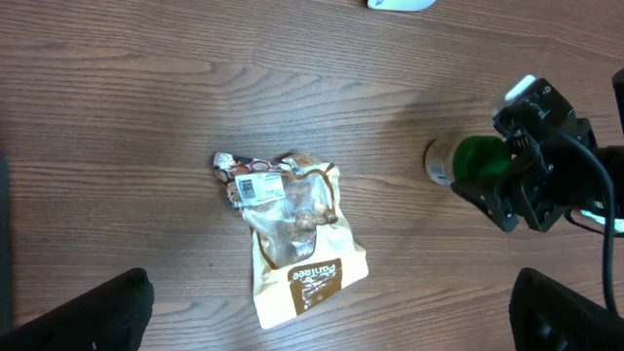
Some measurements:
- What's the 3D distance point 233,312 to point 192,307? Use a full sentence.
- Taking depth into account, point 233,312 and point 192,307 are 5.0 cm apart.
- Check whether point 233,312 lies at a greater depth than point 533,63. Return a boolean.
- false
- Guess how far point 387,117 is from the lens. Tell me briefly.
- Point 387,117 sits 42.2 cm from the camera.
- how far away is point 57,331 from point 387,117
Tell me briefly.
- The distance from point 387,117 to point 57,331 is 40.4 cm.
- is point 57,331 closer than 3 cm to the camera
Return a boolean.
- false
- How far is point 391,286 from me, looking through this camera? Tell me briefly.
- The image puts point 391,286 at a depth of 44.6 cm.
